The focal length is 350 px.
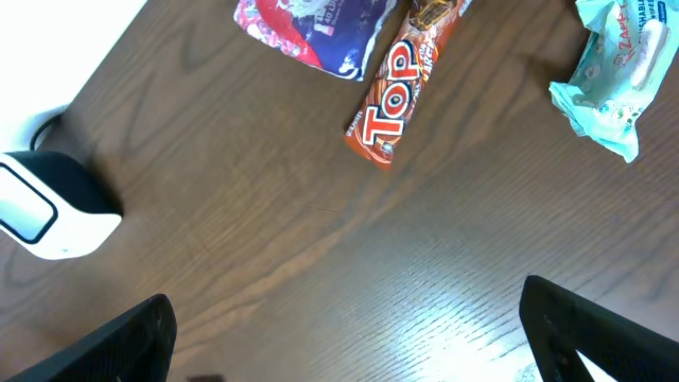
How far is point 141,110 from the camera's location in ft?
1.327

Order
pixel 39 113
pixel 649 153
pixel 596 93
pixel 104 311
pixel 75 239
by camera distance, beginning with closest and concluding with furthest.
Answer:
pixel 596 93 → pixel 649 153 → pixel 75 239 → pixel 39 113 → pixel 104 311

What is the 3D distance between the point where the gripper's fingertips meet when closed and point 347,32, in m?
0.231

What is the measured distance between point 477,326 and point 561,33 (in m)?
0.253

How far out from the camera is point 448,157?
30.3cm

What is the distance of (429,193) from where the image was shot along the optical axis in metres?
0.310

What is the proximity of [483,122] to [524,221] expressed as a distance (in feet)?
0.295

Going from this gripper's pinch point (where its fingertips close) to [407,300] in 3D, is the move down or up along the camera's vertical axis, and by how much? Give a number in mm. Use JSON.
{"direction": "down", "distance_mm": 70}

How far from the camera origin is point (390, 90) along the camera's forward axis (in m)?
0.293

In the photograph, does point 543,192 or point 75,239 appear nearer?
point 543,192

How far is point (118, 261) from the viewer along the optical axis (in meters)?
0.437

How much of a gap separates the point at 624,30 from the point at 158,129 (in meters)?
0.435

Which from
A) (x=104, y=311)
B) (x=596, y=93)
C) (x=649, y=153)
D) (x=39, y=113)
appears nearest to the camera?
(x=596, y=93)

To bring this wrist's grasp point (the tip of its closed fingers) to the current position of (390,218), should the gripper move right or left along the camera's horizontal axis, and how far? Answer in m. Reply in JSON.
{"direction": "right", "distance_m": 0.051}

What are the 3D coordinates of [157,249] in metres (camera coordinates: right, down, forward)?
(-0.217, 0.073, 0.416)

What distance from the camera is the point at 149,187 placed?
0.411 meters

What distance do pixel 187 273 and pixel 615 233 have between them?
1.388ft

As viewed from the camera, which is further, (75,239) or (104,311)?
(104,311)

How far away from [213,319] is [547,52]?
1.395 ft

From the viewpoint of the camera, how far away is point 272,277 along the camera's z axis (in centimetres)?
36.9

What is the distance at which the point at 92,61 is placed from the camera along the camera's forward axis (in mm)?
410

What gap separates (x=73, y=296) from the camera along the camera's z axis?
18.47 inches

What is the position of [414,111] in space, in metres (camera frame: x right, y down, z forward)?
(0.070, -0.069, 0.308)

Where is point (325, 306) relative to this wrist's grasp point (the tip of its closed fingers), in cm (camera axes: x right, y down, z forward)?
(-1.1, 8.5, 25.8)

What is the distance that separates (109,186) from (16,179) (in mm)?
88

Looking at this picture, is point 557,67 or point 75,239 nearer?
point 557,67

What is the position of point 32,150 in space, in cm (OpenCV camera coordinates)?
(-40.9, -5.3, 45.8)
